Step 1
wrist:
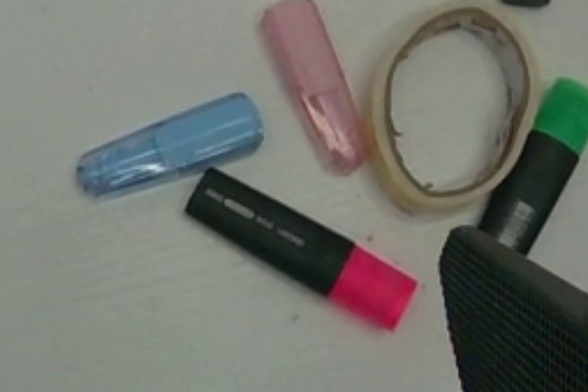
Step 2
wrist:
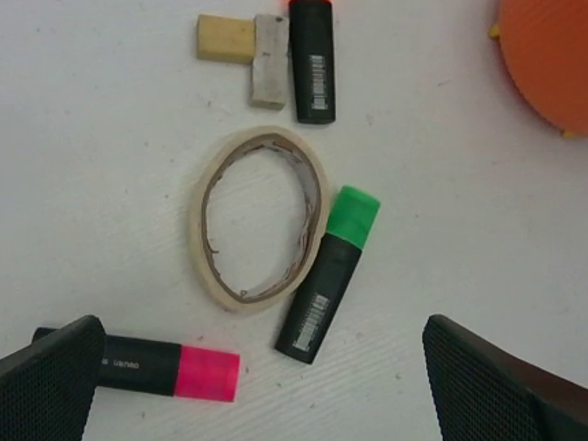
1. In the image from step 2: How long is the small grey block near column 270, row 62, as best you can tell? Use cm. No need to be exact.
6 cm
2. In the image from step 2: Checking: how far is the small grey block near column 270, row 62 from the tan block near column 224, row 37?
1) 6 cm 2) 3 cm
2)
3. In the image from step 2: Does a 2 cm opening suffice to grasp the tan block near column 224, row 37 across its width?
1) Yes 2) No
2)
